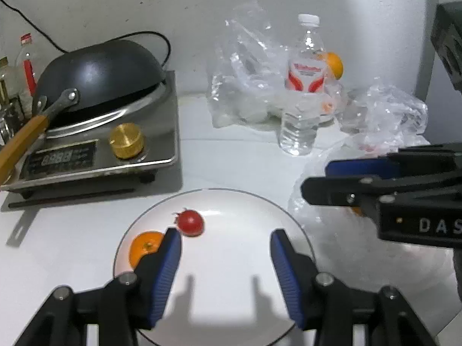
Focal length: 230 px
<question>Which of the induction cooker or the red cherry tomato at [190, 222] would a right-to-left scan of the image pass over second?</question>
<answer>the induction cooker</answer>
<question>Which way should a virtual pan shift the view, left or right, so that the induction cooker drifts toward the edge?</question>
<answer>right</answer>
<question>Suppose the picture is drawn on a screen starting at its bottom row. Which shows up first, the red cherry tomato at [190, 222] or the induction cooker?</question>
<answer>the red cherry tomato</answer>
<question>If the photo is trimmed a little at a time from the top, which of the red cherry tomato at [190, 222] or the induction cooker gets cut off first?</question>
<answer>the induction cooker</answer>
